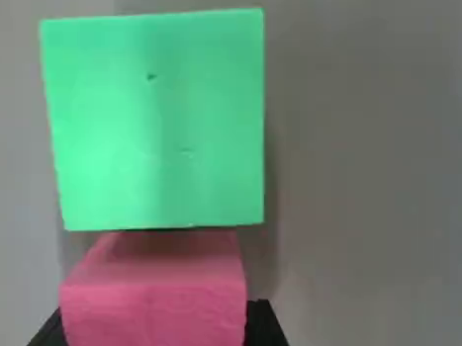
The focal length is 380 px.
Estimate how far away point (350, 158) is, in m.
0.164
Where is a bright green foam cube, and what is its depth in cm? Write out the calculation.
Position in the image: (154, 96)
Endpoints: (150, 15), (162, 228)
Apparent size = sqrt((162 - 150)^2 + (228 - 15)^2) = 213 px
Physical size ≈ 6.0 cm
Distance from the camera = focal length * physical size / apparent size = 380 * 6.0 / 213 = 10.7 cm
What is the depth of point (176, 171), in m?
0.111
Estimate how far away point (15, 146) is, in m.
0.166
